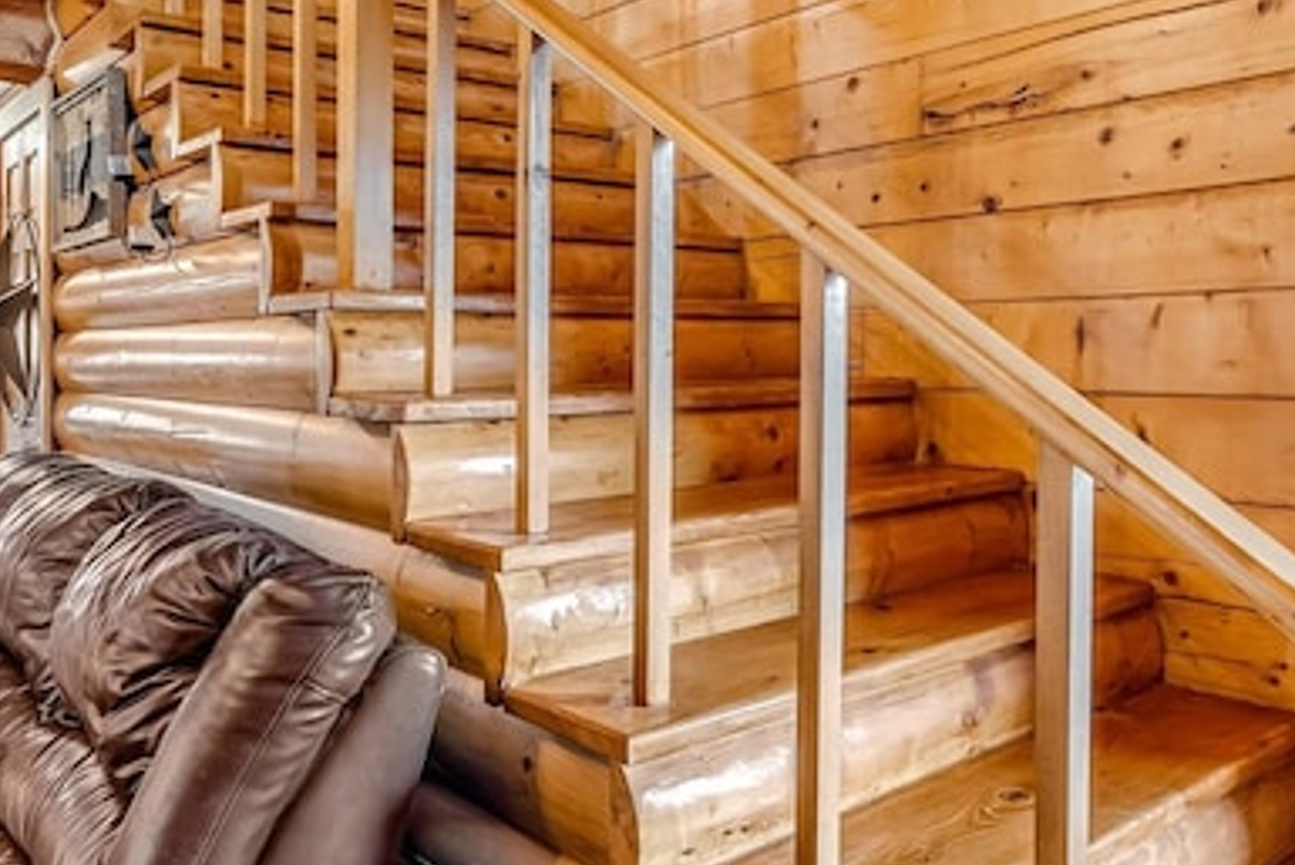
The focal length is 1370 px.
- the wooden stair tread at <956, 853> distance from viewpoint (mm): 1664
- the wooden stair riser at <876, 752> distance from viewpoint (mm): 1825
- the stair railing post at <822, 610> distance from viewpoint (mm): 1431
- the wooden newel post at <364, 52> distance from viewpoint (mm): 2281
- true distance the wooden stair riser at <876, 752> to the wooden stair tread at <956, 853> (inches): 7.9
